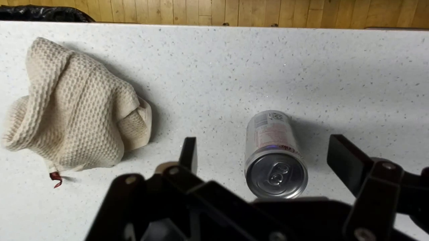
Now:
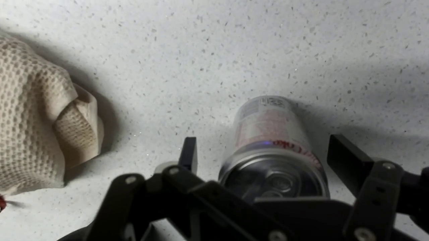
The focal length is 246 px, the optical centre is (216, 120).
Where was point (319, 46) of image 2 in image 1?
[308, 80]
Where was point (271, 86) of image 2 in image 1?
[274, 104]
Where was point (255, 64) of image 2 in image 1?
[265, 88]
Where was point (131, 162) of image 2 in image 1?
[167, 150]
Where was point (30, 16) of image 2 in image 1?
[103, 42]
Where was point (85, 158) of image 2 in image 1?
[134, 146]
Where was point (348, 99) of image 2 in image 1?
[325, 115]
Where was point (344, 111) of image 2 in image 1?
[322, 123]
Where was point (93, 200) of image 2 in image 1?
hidden
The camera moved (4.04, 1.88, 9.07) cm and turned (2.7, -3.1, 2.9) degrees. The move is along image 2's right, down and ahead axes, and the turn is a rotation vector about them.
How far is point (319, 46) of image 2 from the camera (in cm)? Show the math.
In image 1: (308, 80)
Lens distortion: small
Without the rotation = (308, 80) rotated by (-2.7, 3.1, -2.9) degrees = (321, 86)
Disparity in y = 86 − 46 = 40 px
Pixels from centre = 86 − 120 = -34 px
Depth = (focal length × move down − pixels from centre × move ahead) / disparity = (246 × 1.88 − (-34) × 9.07) / 40 = (462.48 − (-308.38)) / 40 = 770.86 / 40 = 19.3 cm
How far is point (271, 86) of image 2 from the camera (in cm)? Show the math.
In image 1: (274, 104)
Lens distortion: small
Without the rotation = (274, 104) rotated by (-2.7, 3.1, -2.9) degrees = (287, 112)
Disparity in y = 112 − 86 = 26 px
Pixels from centre = 112 − 120 = -8 px
Depth = (focal length × move down − pixels from centre × move ahead) / disparity = (246 × 1.88 − (-8) × 9.07) / 26 = (462.48 − (-72.56)) / 26 = 535.04 / 26 = 20.6 cm
